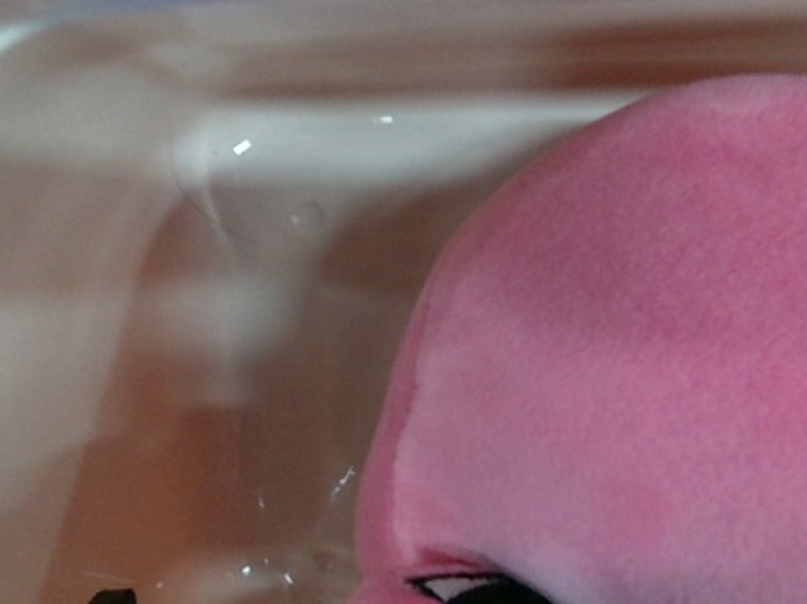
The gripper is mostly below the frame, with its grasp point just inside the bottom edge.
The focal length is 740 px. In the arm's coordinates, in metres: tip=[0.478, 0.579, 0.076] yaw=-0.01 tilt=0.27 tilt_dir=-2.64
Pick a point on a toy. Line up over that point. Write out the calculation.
Toy: pixel (702, 399)
Where the gripper would land: (422, 471)
Gap right in the picture ≈ 0.064 m
Gap up in the picture ≈ 0.059 m
Picture right, in the arm's axes = (cos(yaw), sin(yaw)) = (cos(-0.01), sin(-0.01)) = (1.000, -0.010)
Picture up, in the arm's axes = (-sin(yaw), cos(yaw)) = (0.010, 1.000)
Move = gap right × picture right + gap up × picture up = 0.064 × (1.000, -0.010) + 0.059 × (0.010, 1.000) = (0.065, 0.058) m
Target = tip + move = (0.478, 0.579) + (0.065, 0.058) = (0.543, 0.637) m
Length of the move = √(0.065² + 0.058²) = 0.087 m
Lined up to begin with (within 0.02 m)? 0.087 ≥ 0.02, so no
